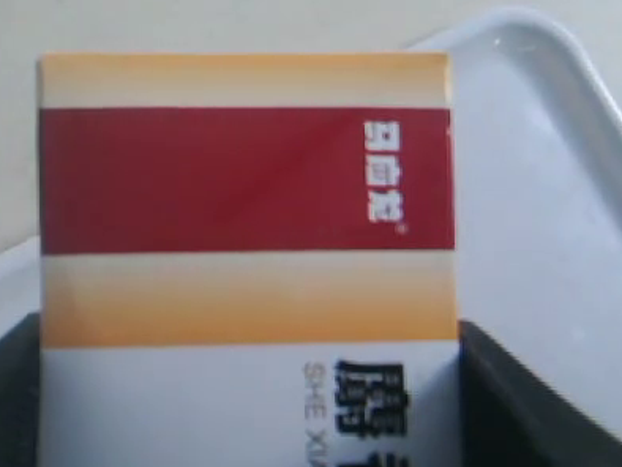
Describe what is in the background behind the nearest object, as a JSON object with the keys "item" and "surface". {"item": "white tray with rounded corners and a raised rim", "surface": "plain pale beige surface"}
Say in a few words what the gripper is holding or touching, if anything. a red, orange and white packet
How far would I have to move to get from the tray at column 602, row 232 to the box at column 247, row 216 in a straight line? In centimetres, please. 22.3
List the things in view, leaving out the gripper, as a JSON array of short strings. ["red, orange and white packet with Chinese writing", "white tray"]
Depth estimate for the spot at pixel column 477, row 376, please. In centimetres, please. 10.1
